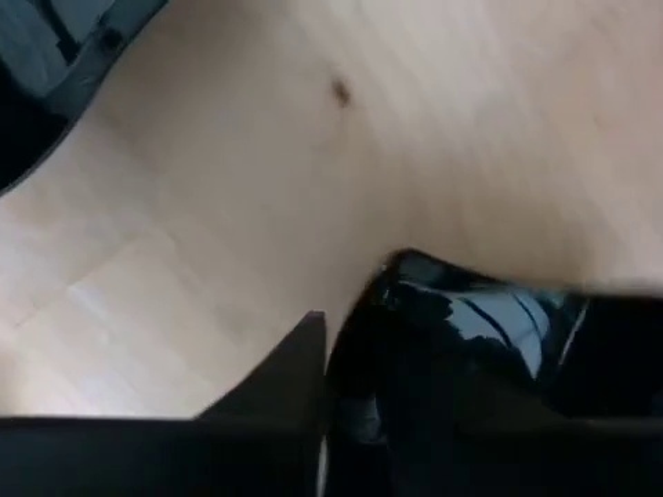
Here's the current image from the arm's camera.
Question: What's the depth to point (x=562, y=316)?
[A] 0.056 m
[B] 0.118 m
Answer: [B]

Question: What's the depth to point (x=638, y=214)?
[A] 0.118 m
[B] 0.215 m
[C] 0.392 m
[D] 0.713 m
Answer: [A]

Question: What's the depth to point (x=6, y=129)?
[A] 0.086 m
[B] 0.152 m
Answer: [A]

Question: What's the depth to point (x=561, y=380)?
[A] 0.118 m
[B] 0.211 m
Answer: [A]

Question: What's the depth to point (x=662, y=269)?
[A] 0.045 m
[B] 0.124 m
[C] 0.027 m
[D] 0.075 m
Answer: [B]

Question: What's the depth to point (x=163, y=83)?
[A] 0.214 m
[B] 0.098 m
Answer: [B]

